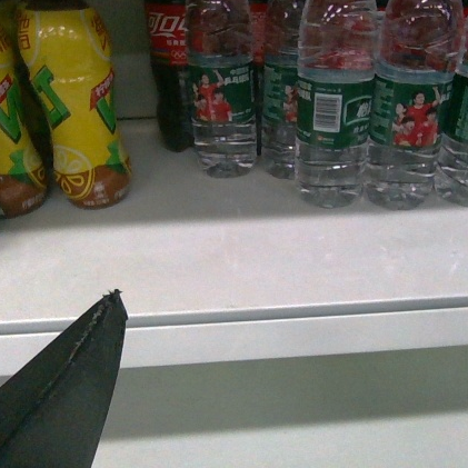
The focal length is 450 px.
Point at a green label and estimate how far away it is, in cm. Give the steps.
Pixel: (407, 111)
Edges: (373, 109), (440, 116)
Size in pixels = √((440 - 373)² + (116 - 109)²) = 67 px
True size ≈ 5.3 cm
Depth = focal length × true size / size in pixels = 450 × 5.3 / 67 = 35.6 cm
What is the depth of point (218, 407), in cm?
50.9
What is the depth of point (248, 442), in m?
0.475
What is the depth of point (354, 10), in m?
0.327
